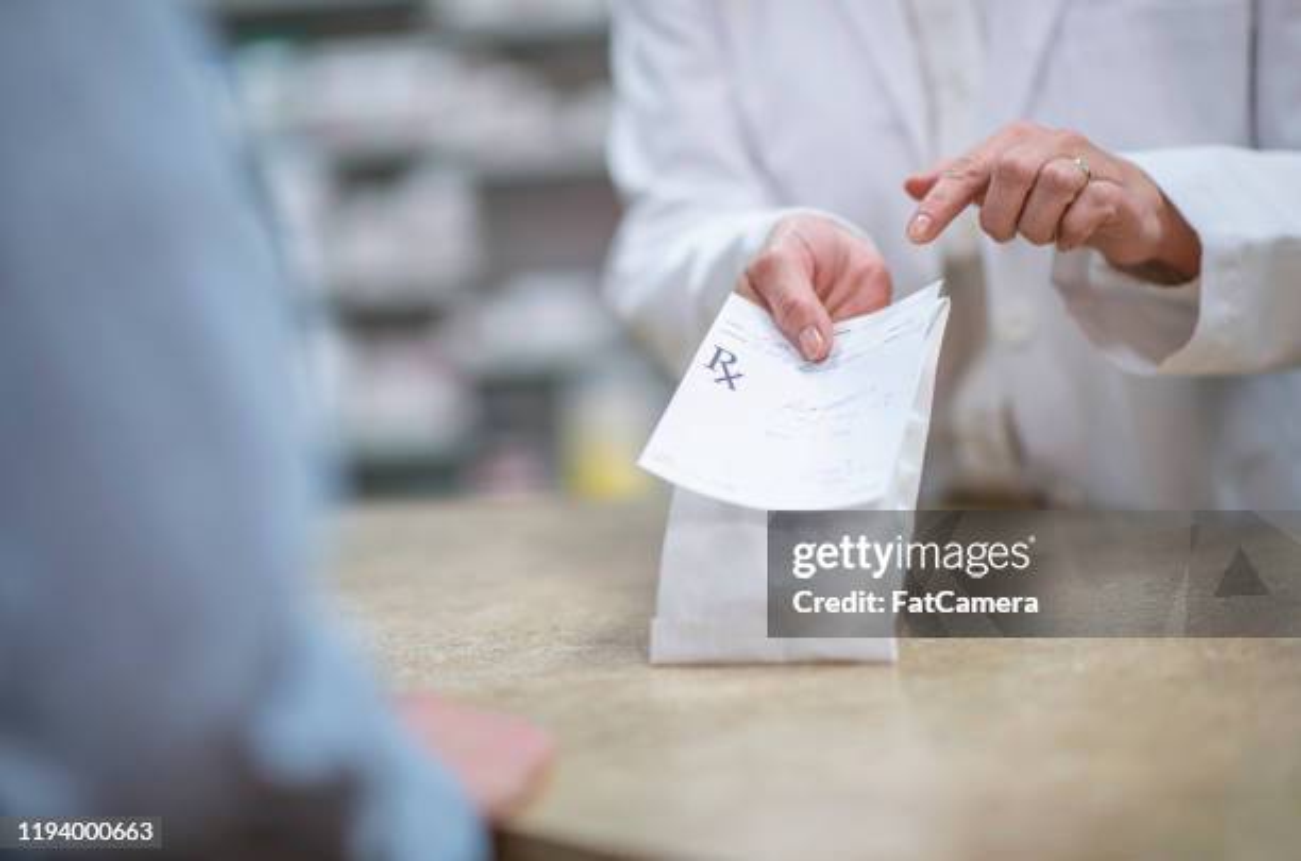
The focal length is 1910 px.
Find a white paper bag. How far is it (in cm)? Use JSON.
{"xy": [740, 562], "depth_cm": 106.9}
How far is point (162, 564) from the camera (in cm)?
76.8
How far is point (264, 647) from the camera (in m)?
0.783
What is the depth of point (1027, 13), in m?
1.394
